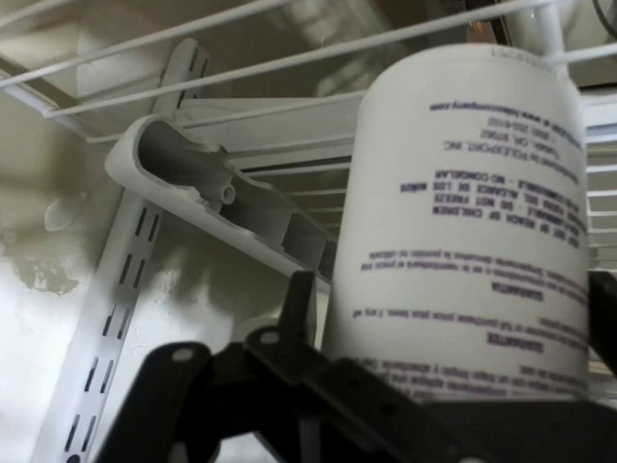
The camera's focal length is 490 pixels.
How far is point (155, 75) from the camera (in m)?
0.337
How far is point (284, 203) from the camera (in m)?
0.285
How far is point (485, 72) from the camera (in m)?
0.141
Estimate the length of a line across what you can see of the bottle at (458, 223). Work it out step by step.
Physical size ~ 7.2 cm
Edge pixels: (342, 223), (587, 223)
Size in the image = 587 - 342 = 245 px
